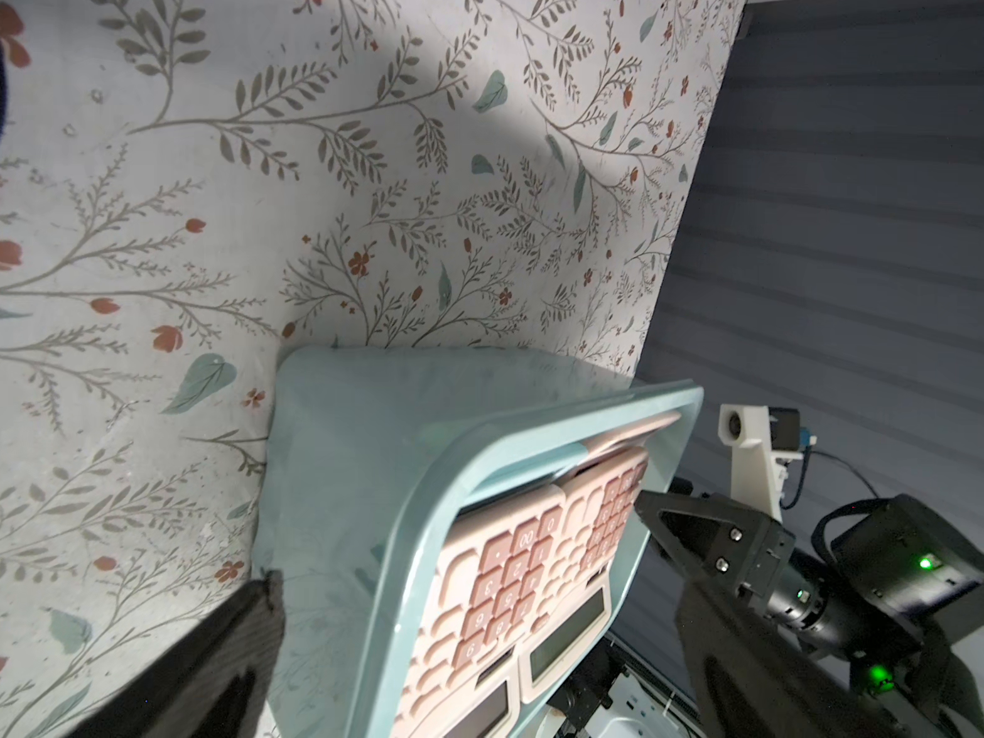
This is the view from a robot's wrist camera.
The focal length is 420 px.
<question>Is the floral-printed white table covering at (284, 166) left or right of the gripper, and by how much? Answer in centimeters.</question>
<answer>left: 8.5 centimeters</answer>
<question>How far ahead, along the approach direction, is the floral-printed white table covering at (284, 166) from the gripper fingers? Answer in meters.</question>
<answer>0.144 meters</answer>
